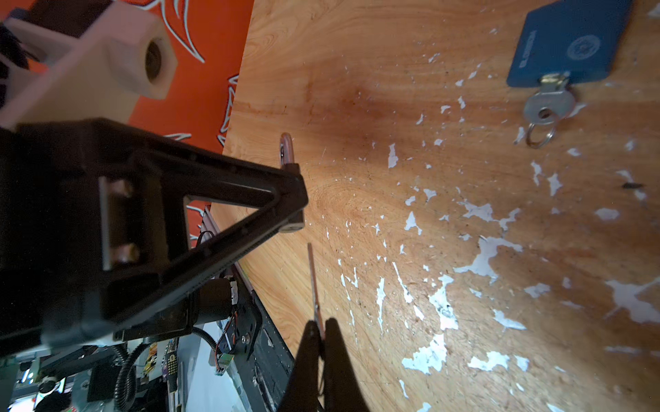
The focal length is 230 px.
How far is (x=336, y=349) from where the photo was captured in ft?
0.245

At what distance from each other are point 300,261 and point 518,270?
0.203 meters

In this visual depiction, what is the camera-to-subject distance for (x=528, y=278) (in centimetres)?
12.2

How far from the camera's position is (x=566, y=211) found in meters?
0.114

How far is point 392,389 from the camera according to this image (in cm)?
17.1

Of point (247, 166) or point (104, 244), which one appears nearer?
point (104, 244)

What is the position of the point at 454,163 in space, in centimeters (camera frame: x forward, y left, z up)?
(15.7, -9.0, 2.3)

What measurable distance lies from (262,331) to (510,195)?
12.83 inches

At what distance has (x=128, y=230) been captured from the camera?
79mm

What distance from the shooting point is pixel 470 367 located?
0.137m

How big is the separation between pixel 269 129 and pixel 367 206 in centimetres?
24.7

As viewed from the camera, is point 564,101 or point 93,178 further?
point 564,101

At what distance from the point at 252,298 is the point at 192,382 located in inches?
14.31

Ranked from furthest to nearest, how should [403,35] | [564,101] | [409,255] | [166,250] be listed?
[403,35] → [409,255] → [564,101] → [166,250]

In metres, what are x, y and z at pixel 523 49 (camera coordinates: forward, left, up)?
(0.125, -0.109, 0.076)

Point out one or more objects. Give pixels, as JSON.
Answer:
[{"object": "key", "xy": [315, 282]}]

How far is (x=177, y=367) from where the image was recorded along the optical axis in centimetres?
64.1

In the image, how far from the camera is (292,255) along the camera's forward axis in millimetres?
290
